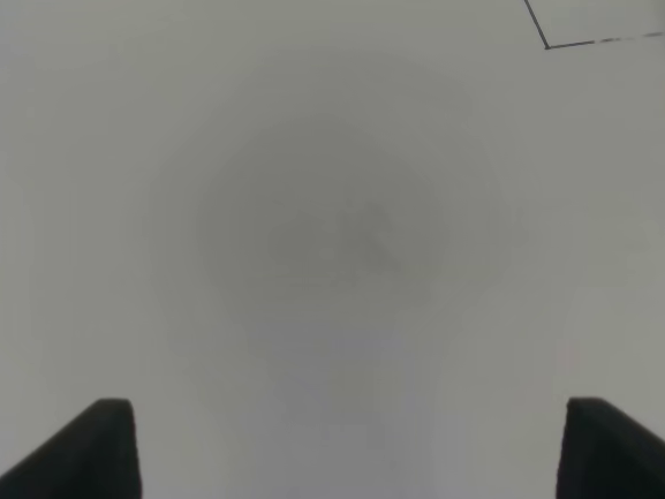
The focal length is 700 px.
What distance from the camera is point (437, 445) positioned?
0.773 feet

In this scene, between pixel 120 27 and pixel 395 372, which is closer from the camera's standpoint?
pixel 395 372

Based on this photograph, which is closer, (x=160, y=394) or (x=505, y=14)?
(x=160, y=394)

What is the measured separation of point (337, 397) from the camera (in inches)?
9.67

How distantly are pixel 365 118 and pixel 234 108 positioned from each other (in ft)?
0.199

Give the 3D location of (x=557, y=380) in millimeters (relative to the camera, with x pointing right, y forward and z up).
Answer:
(79, 248, -46)

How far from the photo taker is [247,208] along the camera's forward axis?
29.1cm

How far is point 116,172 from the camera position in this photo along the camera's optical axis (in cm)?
30.2

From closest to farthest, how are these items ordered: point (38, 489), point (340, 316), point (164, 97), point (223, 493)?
point (38, 489) < point (223, 493) < point (340, 316) < point (164, 97)

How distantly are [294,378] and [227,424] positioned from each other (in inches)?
1.10

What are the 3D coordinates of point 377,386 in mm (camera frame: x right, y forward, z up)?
(16, 248, -48)

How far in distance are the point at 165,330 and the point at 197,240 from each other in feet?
0.134

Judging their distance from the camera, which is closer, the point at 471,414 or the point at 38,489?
the point at 38,489

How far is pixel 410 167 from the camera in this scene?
0.301m

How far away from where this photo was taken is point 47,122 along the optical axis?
0.319 metres

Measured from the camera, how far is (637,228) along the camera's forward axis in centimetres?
28.1

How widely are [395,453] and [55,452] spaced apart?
15.7 cm

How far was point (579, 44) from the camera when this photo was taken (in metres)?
0.341

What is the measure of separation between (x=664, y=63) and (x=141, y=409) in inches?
10.92

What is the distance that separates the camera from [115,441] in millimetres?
103

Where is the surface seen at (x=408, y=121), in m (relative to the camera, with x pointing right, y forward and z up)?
(0.034, 0.316, 0.058)

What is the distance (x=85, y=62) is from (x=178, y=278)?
0.136m

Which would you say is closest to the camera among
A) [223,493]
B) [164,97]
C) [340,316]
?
[223,493]
